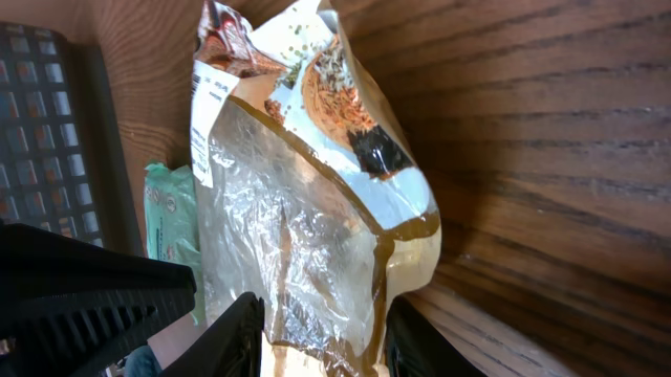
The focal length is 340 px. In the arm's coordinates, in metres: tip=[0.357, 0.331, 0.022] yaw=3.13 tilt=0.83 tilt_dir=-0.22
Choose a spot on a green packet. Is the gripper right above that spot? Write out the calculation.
Green packet: pixel (171, 215)
Going straight down, the gripper lands at: (400, 272)
Offset right in the image ≈ -0.192 m
Offset up in the image ≈ -0.029 m (measured parallel to the ground, though from here the point appears above the landing spot)
Image right, in the arm's axes = (cos(yaw), sin(yaw)) = (cos(3.13), sin(3.13)) = (-1.000, 0.012)
Image up, in the arm's axes = (-sin(yaw), cos(yaw)) = (-0.012, -1.000)
Move = offset right × image right + offset up × image up = -0.192 × (-1.000, 0.012) + (-0.029) × (-0.012, -1.000) = (0.192, 0.027) m
Target = tip + move = (0.357, 0.331) + (0.192, 0.027) = (0.549, 0.358) m
Distance to move = √(0.192² + 0.027²) = 0.194 m
Lined up (within 0.02 m)? 0.194 ≥ 0.02, so no
